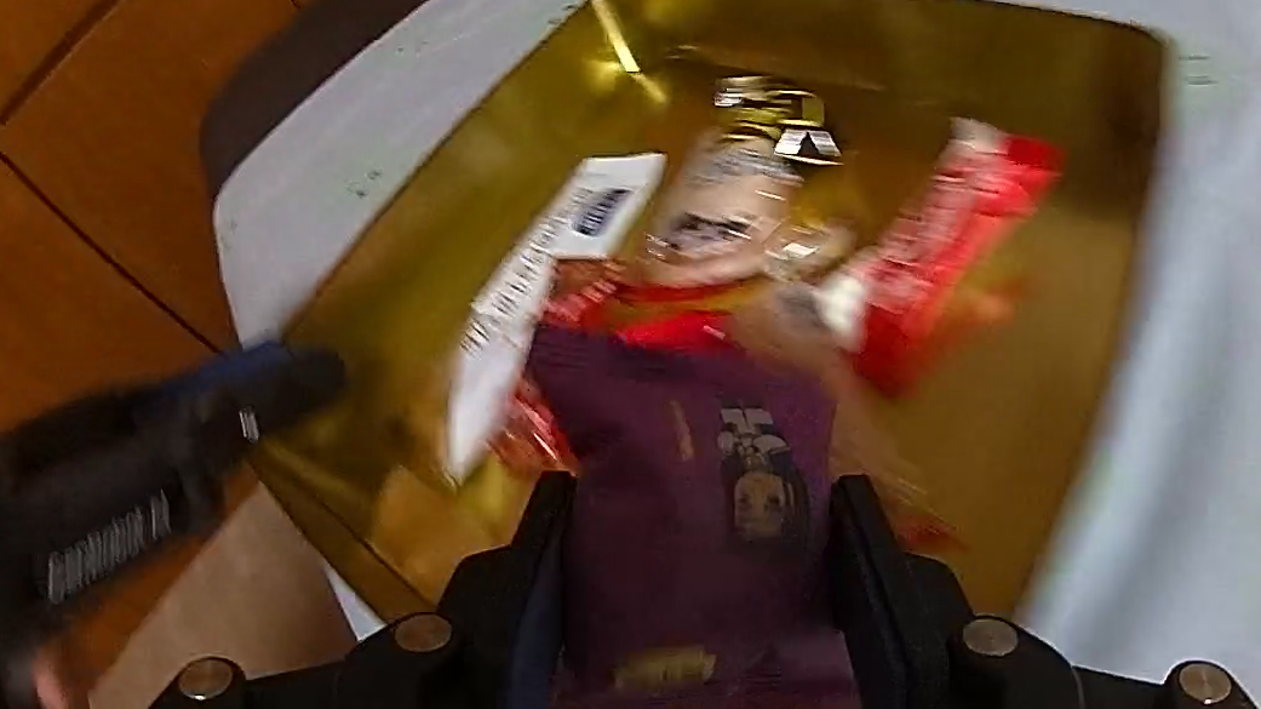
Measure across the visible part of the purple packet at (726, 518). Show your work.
Actual span ~ 3.7 cm
Edge pixels: (569, 531), (827, 510)
Span in pixels = sqrt((827 - 569)**2 + (531 - 510)**2) = 259 px
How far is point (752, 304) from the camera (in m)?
0.23
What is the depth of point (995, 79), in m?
0.27
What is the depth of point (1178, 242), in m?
0.22
